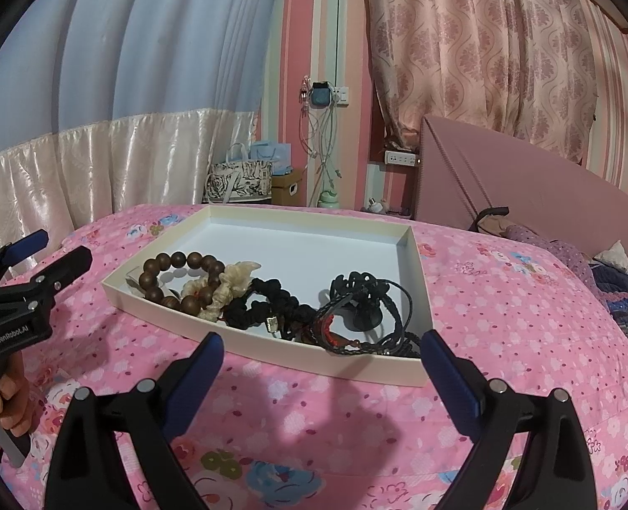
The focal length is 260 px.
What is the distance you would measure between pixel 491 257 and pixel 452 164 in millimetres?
811

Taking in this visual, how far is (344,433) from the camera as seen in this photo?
0.132 meters

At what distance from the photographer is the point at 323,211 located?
0.450 meters

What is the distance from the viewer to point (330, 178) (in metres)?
1.178

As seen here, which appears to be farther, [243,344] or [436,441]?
[243,344]

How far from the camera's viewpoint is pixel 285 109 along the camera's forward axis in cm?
107.1

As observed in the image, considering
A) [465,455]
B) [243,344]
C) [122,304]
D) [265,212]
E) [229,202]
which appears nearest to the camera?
[465,455]

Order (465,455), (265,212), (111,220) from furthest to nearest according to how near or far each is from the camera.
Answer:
1. (111,220)
2. (265,212)
3. (465,455)

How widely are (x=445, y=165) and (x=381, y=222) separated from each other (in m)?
0.830

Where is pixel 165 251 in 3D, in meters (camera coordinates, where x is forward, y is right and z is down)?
(0.311, -0.203, -0.006)

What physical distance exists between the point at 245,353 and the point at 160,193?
2.203 feet

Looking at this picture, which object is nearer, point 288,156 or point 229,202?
point 229,202

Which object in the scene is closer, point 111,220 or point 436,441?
point 436,441

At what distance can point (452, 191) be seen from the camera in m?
0.975

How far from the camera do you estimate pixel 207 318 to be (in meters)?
0.197

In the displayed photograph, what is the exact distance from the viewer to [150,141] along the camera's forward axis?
0.533 m

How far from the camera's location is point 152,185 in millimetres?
615

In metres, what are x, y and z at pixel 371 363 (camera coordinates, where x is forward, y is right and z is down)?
(0.155, 0.037, 0.070)

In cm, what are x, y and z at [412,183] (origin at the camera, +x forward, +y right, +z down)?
(111.6, 46.3, -33.9)

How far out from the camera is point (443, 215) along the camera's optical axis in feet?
3.342

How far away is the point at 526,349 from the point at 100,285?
48.7 cm

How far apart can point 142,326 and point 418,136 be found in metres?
1.195

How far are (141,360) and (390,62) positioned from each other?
1191mm
